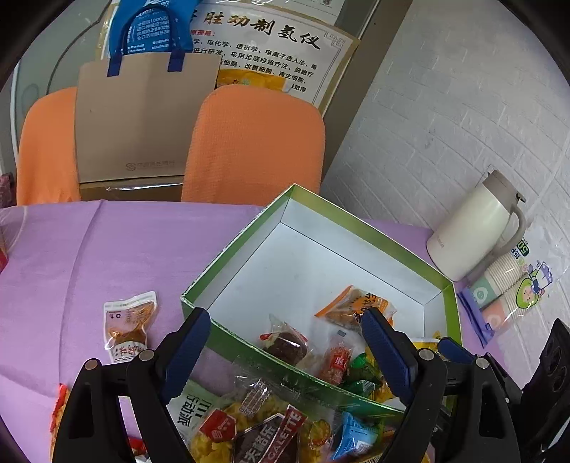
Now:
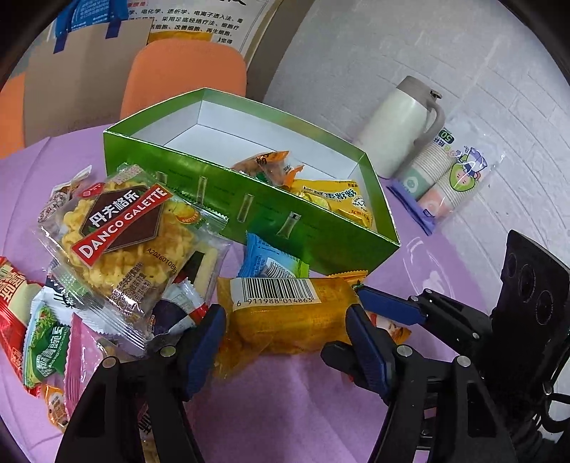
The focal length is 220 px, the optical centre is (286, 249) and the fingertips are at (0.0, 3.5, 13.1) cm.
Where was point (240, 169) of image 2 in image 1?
[335, 318]
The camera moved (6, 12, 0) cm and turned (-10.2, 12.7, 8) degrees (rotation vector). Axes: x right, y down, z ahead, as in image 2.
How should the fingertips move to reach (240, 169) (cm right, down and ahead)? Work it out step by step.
Match in image 1: (335, 318)
Lens distortion: too large to triangulate
Depth by eye ≈ 23.5 cm
Right of the camera ≈ -5.2 cm
Down from the camera ≈ -9.2 cm
Offset = (right, down, depth) - fingertips = (-5.2, -9.2, 23.5) - (0.0, 3.5, 13.1) = (-5.2, -12.7, 10.4) cm
Between the fingers? no
